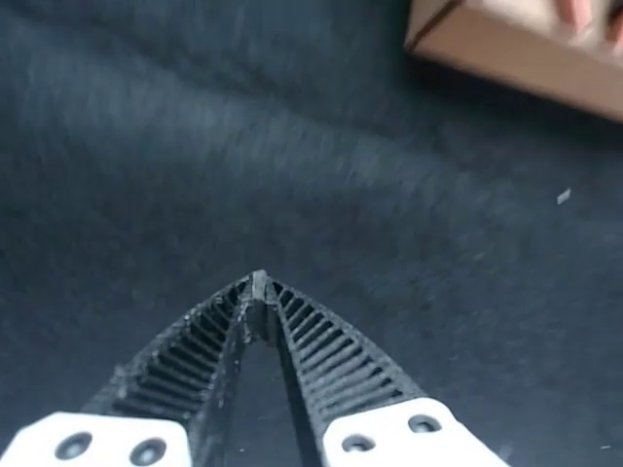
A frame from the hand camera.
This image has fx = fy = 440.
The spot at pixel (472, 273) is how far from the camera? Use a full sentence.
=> In camera coordinates, the spot at pixel (472, 273) has a depth of 18.2 centimeters.
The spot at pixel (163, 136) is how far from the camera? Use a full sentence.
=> In camera coordinates, the spot at pixel (163, 136) has a depth of 15.6 centimeters.
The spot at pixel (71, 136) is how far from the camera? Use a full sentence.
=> In camera coordinates, the spot at pixel (71, 136) has a depth of 14.8 centimeters.
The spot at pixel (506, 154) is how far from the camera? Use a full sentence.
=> In camera coordinates, the spot at pixel (506, 154) has a depth of 18.9 centimeters.
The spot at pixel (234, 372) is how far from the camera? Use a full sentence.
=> In camera coordinates, the spot at pixel (234, 372) has a depth of 10.1 centimeters.
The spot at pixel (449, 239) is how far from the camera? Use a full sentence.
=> In camera coordinates, the spot at pixel (449, 239) has a depth of 18.0 centimeters.
